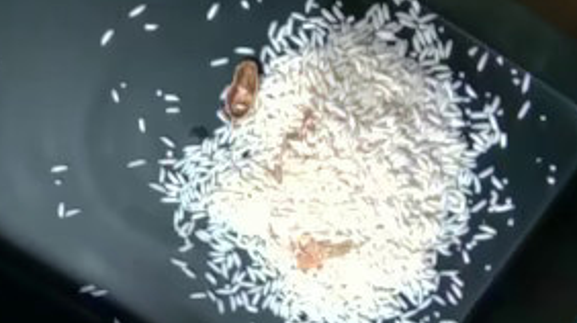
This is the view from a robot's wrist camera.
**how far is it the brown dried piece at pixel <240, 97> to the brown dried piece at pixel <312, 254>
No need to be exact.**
6 centimetres.

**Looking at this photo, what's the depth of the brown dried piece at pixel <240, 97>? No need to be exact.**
24 centimetres.

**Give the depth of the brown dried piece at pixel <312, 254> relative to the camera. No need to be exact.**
25 centimetres.

